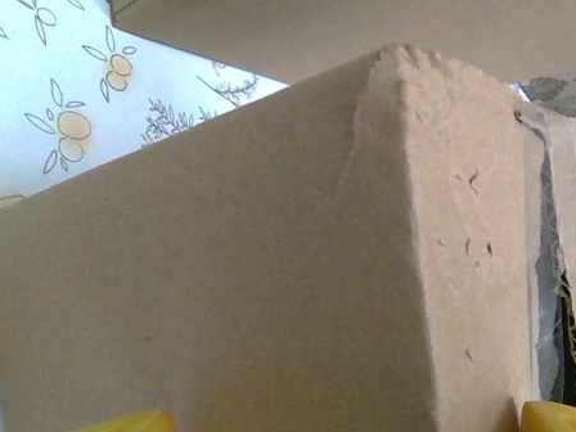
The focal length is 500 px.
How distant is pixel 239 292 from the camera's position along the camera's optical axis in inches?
3.35

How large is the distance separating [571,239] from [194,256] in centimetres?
8.9

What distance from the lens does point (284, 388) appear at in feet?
0.261

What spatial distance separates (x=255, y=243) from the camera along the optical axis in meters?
0.083

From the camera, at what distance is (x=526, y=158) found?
0.099m

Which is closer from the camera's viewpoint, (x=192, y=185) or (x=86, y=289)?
(x=192, y=185)

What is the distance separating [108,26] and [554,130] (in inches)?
7.33

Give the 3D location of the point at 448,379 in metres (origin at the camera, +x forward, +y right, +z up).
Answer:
(0.067, 0.022, -0.023)

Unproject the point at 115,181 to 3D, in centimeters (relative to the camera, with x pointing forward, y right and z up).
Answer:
(10.8, -3.6, 0.7)

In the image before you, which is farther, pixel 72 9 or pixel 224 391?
pixel 72 9

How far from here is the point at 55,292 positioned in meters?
0.128

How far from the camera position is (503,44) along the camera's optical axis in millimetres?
257

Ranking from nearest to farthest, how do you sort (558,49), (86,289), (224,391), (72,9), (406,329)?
(406,329)
(224,391)
(86,289)
(72,9)
(558,49)

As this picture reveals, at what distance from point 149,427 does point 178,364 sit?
1.4 centimetres

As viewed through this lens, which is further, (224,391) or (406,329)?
(224,391)

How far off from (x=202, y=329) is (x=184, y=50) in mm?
190

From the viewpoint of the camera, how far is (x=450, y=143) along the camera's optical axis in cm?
7.5

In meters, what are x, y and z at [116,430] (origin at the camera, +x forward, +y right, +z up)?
(0.083, -0.028, -0.035)

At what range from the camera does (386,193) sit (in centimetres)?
6.8

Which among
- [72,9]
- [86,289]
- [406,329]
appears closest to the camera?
[406,329]

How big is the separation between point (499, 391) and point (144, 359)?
6.9cm

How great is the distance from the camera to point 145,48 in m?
0.236

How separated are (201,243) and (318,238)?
0.085 ft
